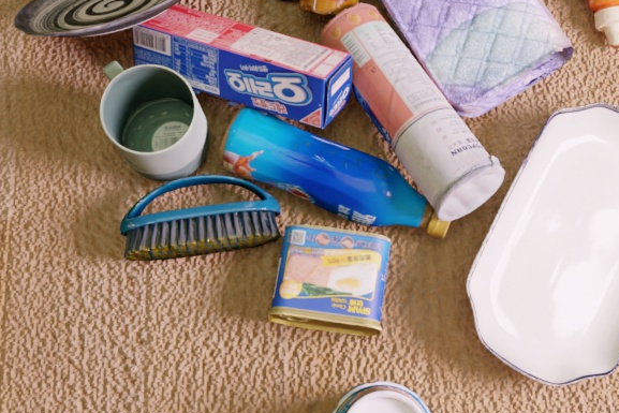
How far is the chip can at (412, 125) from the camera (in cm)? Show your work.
Edges: (338, 12), (479, 205)
Physical size across the line of sight ≈ 21.9 cm
Size in pixels = √((479 - 338)² + (205 - 12)²) = 239 px
Focal length ≈ 980 px
Distance = focal length · physical size / size in pixels = 980 · 21.9 / 239 = 89.8 cm
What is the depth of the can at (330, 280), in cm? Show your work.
Edges: (277, 273), (385, 286)
Physical size across the line of sight ≈ 9.7 cm
Size in pixels = √((385 - 277)² + (286 - 273)²) = 109 px
Distance = focal length · physical size / size in pixels = 980 · 9.7 / 109 = 87.2 cm
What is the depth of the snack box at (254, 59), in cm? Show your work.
Edges: (132, 29), (349, 95)
Physical size across the line of sight ≈ 20.9 cm
Size in pixels = √((349 - 132)² + (95 - 29)²) = 227 px
Distance = focal length · physical size / size in pixels = 980 · 20.9 / 227 = 90.2 cm
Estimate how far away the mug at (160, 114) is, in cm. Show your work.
Edges: (153, 64), (154, 179)
Physical size across the line of sight ≈ 10.4 cm
Size in pixels = √((154 - 153)² + (179 - 64)²) = 115 px
Distance = focal length · physical size / size in pixels = 980 · 10.4 / 115 = 88.6 cm
